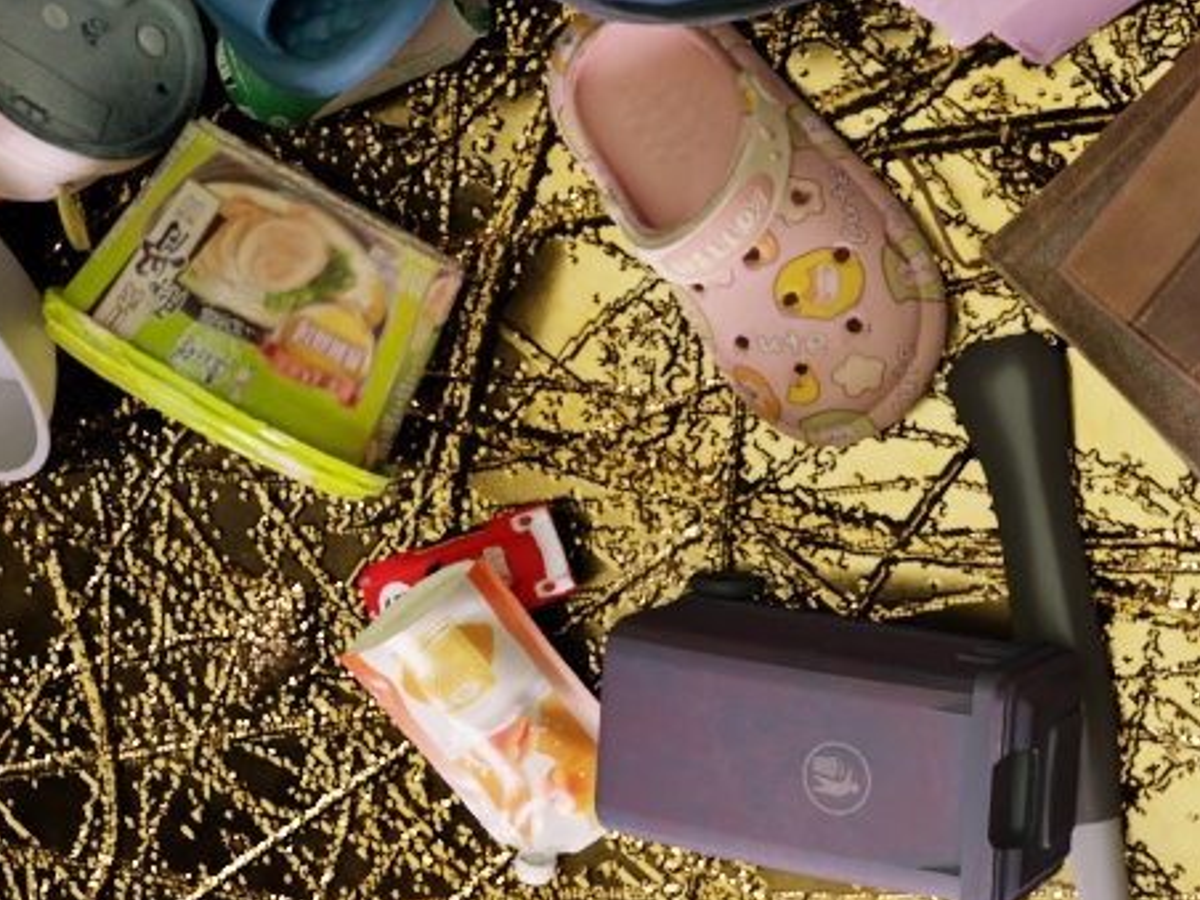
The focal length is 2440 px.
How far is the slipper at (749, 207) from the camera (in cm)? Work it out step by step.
Opposite edges: (579, 18), (877, 436)
Actual size across the view ≈ 18.9 cm
Size in pixels = sqrt((877 - 579)^2 + (436 - 18)^2) = 513 px
Depth = focal length * actual size / size in pixels = 2440 * 18.9 / 513 = 89.9 cm
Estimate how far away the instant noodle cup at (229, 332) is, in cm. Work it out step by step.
Opposite edges: (47, 292), (386, 484)
Actual size across the view ≈ 14.6 cm
Size in pixels = sqrt((386 - 47)^2 + (484 - 292)^2) = 390 px
Depth = focal length * actual size / size in pixels = 2440 * 14.6 / 390 = 91.3 cm
